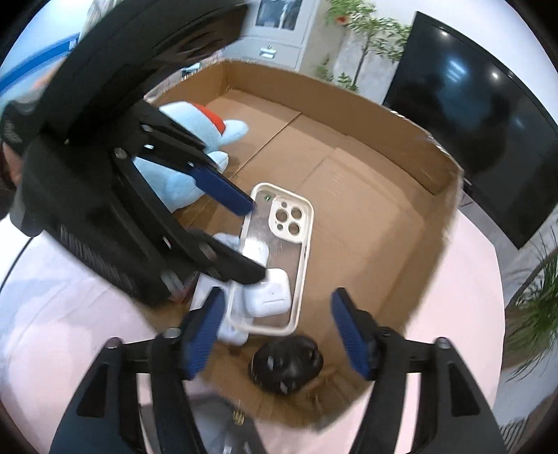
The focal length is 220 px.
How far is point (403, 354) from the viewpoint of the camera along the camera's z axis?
6.0 cm

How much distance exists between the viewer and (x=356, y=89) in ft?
3.47

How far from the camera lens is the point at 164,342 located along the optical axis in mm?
67

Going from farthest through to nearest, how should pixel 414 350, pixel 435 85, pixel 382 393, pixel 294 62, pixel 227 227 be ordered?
pixel 294 62
pixel 435 85
pixel 227 227
pixel 414 350
pixel 382 393

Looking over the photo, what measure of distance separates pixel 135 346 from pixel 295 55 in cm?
123.1

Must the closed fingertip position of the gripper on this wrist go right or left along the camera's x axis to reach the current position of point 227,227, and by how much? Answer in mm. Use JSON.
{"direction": "left", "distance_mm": 54}

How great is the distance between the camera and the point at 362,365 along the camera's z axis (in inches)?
2.66

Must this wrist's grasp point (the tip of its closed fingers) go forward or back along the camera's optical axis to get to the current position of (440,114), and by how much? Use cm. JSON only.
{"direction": "forward", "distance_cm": 53.1}

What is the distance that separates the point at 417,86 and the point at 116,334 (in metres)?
1.24

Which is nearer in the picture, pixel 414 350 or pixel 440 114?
pixel 414 350

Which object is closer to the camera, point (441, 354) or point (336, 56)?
point (441, 354)

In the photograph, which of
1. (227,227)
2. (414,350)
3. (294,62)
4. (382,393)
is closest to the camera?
(382,393)

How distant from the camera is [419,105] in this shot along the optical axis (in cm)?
71.1

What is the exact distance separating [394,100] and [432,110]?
19.1 centimetres

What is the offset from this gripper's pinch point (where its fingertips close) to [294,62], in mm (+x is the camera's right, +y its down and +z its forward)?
(84, -900, 746)

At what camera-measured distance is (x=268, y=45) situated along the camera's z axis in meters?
0.87

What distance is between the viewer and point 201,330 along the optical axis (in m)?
0.08

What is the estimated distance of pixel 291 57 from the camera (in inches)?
33.96

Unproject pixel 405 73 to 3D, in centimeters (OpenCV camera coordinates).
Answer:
(57.8, -70.5, 66.1)

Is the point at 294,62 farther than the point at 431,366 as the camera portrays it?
Yes

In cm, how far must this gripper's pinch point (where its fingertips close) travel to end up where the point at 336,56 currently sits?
137.6

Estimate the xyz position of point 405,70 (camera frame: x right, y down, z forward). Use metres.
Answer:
(0.577, -0.720, 0.651)

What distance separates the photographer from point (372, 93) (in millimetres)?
1027

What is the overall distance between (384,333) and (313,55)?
1214mm

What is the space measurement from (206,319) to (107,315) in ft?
0.84

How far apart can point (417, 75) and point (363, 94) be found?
0.46m

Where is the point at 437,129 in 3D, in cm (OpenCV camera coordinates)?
(73.0, -45.2, 71.0)
